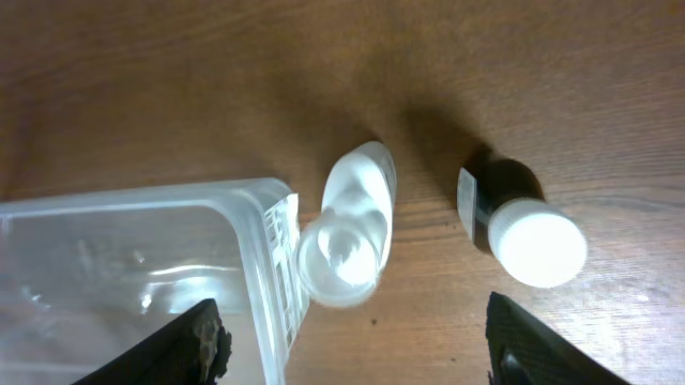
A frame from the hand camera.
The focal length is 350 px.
<question>To keep a tool well away from the white bottle at x=344, y=251, on which side of the white cap at x=538, y=244 should it wait, right or left in the image?
(A) left
(B) right</question>
<answer>B</answer>
<question>Measuring x from the photo's centre, increasing to the left, is the white cap at x=538, y=244's horizontal error positive or negative?
(A) negative
(B) positive</question>
<answer>A</answer>
